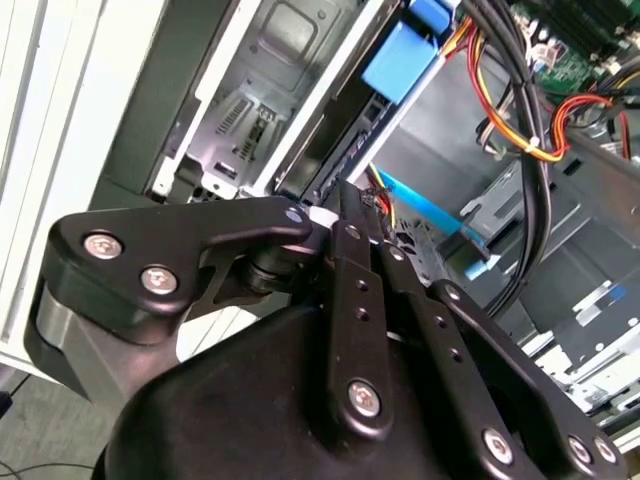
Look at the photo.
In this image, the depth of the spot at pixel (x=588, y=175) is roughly 10.4 in.
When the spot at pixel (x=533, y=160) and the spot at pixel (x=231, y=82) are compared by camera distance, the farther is the spot at pixel (x=231, y=82).
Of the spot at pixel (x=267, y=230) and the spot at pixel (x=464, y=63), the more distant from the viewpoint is the spot at pixel (x=464, y=63).
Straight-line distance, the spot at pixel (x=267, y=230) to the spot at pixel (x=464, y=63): 11.0 in.
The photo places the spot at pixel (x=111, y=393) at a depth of 2.6 in.
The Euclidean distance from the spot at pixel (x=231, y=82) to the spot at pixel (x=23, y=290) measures 13.5 in.
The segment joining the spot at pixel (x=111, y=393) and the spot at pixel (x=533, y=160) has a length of 10.2 in.
